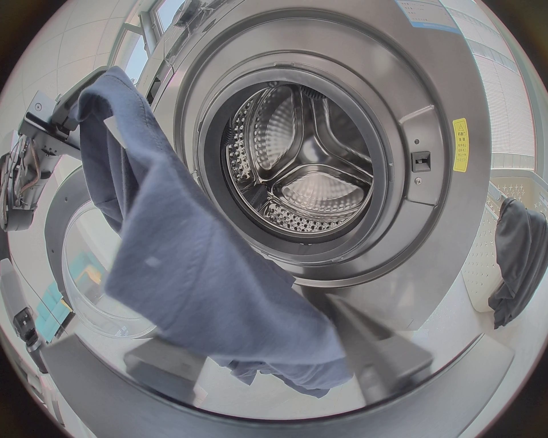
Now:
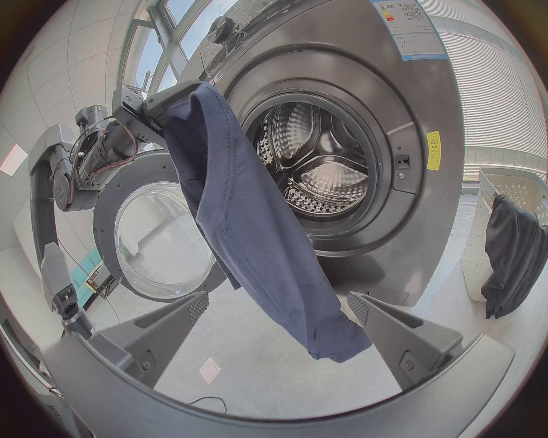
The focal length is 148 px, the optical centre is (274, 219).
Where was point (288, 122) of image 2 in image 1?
[268, 130]
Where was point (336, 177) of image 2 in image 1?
[321, 190]
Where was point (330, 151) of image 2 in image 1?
[314, 160]
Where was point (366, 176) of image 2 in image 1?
[355, 187]
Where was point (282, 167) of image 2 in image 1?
[260, 179]
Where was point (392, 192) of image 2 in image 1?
[405, 203]
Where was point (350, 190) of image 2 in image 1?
[337, 203]
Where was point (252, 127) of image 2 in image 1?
[216, 124]
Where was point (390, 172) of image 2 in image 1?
[404, 175]
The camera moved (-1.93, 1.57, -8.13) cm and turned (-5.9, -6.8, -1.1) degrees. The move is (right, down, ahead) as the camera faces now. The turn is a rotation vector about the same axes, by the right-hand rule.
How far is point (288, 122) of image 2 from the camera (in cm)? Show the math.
Same point in image 1: (268, 130)
Lens distortion: too large to triangulate
Estimated depth ≈ 50.4 cm
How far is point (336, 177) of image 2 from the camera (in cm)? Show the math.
Same point in image 1: (321, 190)
Lens distortion: small
With the camera's turn undone = (321, 190) rotated by (5.9, 6.8, 1.1) degrees = (344, 173)
Disparity in x = 344 - 336 = 8 px, too small to triangulate
Estimated depth ≈ 53.1 cm
